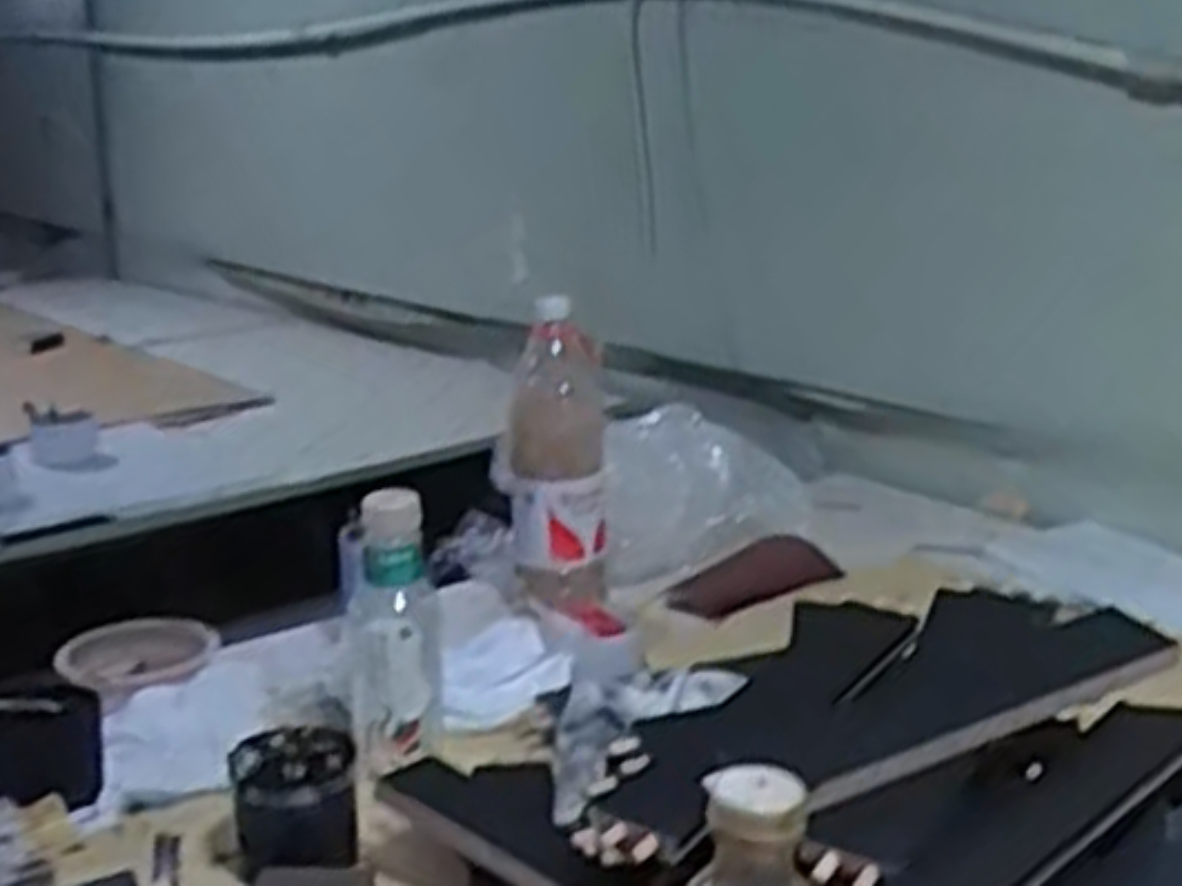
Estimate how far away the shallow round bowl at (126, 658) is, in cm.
117.3
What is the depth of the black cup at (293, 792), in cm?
91.0
